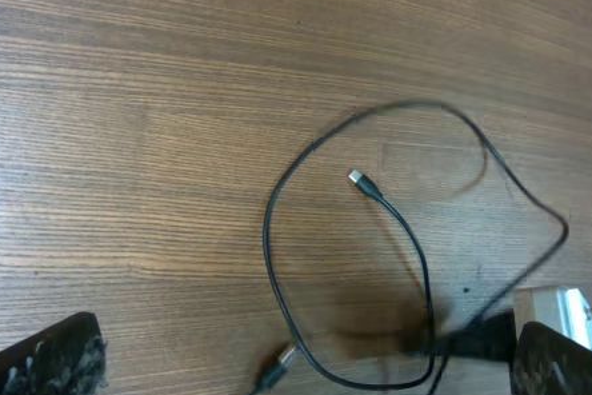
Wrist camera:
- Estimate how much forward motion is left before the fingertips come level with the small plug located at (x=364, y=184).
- Roughly 8.3 in.
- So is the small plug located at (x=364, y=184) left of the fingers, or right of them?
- Right, that's it.
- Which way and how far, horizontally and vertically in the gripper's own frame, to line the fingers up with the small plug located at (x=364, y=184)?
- It's 1.5 in right and 2.5 in down in the gripper's frame.
